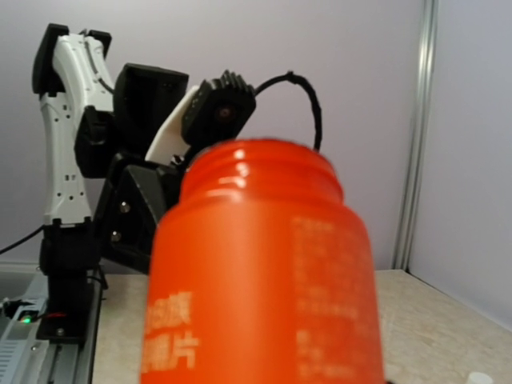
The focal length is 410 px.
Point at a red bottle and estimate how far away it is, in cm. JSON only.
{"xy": [262, 298], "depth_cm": 6.5}
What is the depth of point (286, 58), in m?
0.867
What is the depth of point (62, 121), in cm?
54.8
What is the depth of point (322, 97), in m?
0.910
